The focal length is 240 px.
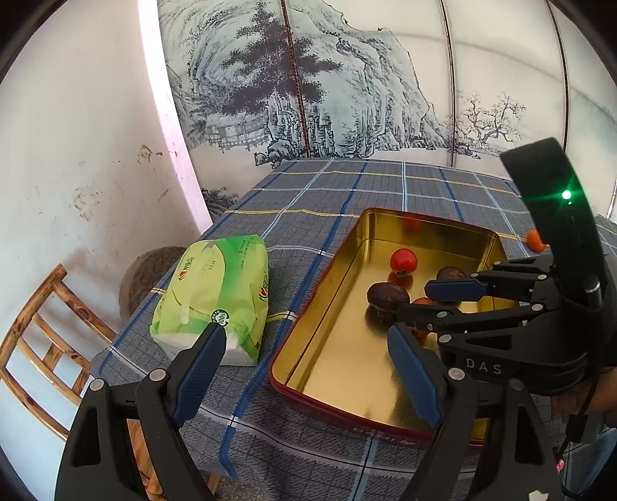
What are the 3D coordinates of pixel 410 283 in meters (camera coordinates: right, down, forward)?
(0.116, 0.023, 0.247)

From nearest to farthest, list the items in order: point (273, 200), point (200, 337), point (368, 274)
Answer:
point (200, 337) → point (368, 274) → point (273, 200)

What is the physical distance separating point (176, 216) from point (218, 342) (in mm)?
994

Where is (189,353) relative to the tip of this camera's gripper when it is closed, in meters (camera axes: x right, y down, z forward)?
(-0.047, 0.002, -0.049)

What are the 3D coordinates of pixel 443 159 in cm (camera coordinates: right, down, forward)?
(45.8, -34.6, 65.2)

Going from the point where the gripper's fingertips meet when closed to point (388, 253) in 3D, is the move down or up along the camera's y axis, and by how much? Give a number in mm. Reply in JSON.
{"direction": "up", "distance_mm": 46}

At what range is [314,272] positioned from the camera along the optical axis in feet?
0.891

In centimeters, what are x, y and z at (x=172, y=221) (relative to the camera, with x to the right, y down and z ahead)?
(-57.3, -17.2, 89.0)

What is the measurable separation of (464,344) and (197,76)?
0.986 meters

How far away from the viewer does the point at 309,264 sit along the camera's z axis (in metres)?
0.285

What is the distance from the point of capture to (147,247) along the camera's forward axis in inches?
30.45

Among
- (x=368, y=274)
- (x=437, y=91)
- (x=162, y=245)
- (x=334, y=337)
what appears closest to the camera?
(x=334, y=337)

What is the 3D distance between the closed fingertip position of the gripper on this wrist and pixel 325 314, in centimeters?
10.0

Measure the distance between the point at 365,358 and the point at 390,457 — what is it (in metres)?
0.090

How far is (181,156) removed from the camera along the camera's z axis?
831mm

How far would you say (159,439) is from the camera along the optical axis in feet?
0.134

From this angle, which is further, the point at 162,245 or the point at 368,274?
the point at 162,245

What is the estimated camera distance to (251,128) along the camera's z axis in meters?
0.720

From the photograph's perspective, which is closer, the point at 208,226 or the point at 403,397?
the point at 403,397

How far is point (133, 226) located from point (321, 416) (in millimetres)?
893

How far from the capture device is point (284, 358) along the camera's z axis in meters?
0.159

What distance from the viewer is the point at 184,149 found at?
80.6 cm

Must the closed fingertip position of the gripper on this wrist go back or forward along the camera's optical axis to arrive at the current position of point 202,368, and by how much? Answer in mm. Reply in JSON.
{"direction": "back", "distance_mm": 49}

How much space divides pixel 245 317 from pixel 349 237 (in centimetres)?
13.1

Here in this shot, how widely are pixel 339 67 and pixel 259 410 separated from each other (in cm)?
80.9

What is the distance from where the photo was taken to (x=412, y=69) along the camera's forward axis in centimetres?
48.9
